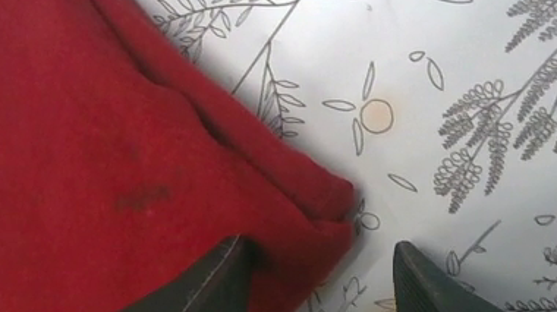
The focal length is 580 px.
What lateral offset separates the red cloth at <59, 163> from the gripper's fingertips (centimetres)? Left: 7.7 centimetres
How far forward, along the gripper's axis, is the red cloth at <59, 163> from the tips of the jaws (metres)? Approximately 0.030 metres
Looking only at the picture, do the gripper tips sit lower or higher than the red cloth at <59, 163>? Lower
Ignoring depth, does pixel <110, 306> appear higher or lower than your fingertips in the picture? Lower
